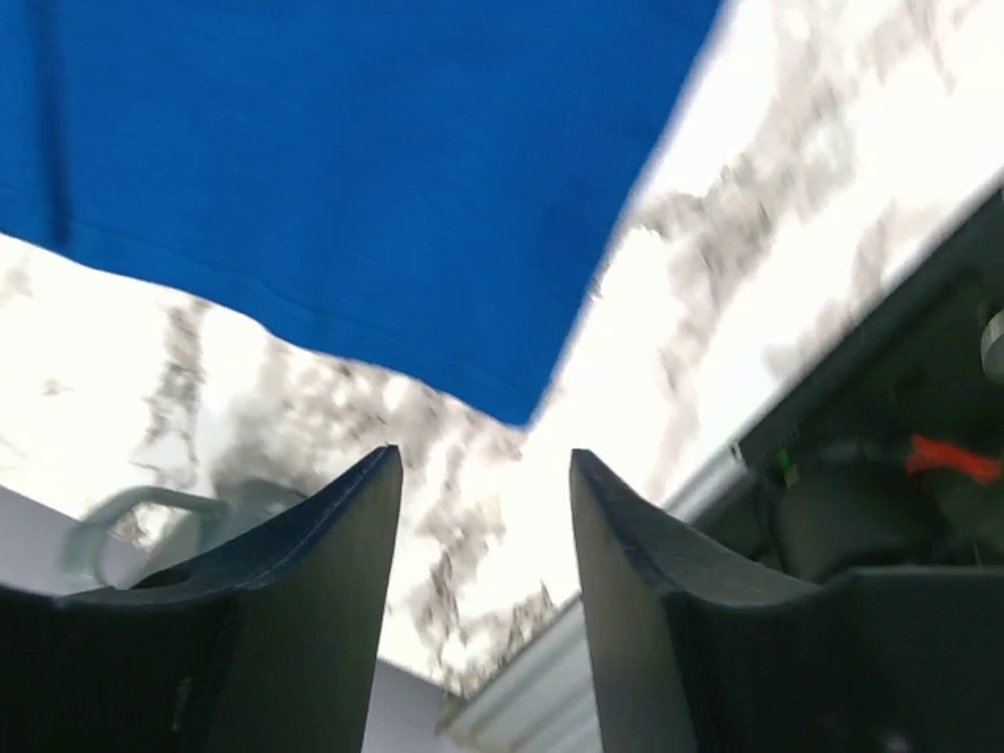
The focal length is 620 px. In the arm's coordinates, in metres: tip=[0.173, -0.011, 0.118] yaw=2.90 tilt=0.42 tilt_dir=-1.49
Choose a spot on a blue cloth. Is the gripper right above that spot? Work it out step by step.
Blue cloth: pixel (392, 179)
Spot straight below the gripper: (527, 308)
Offset right in the image ≈ -0.048 m
Offset up in the image ≈ 0.049 m
Image right, in the arm's axes = (cos(yaw), sin(yaw)) = (cos(2.90), sin(2.90)) = (-0.971, 0.239)
Image up, in the arm's axes = (-sin(yaw), cos(yaw)) = (-0.239, -0.971)
Move = offset right × image right + offset up × image up = -0.048 × (-0.971, 0.239) + 0.049 × (-0.239, -0.971) = (0.035, -0.059) m
Target = tip + move = (0.173, -0.011) + (0.035, -0.059) = (0.208, -0.070) m
Length of the move = √(0.035² + (-0.059)²) = 0.069 m
Lined up (within 0.02 m)? 0.069 ≥ 0.02, so no
